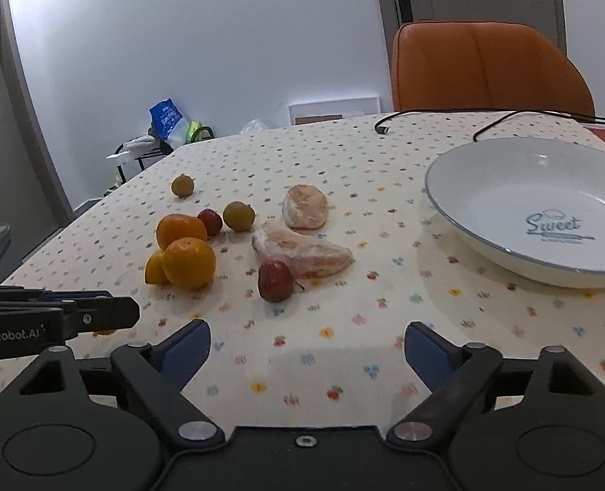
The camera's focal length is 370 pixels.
The camera sees the surface at (x=163, y=332) at a depth of 226 mm.
From the camera's viewpoint, the closer of the surface at (x=175, y=360) and the surface at (x=28, y=409) is the surface at (x=28, y=409).
Depth comparison of the surface at (x=152, y=54) and the surface at (x=36, y=147): the farther is the surface at (x=36, y=147).
The direct distance between the surface at (x=489, y=142) and the surface at (x=503, y=146) works out to 15 mm.
Measured point to point, the surface at (x=152, y=54) and the surface at (x=28, y=409) are 2235 mm apart.
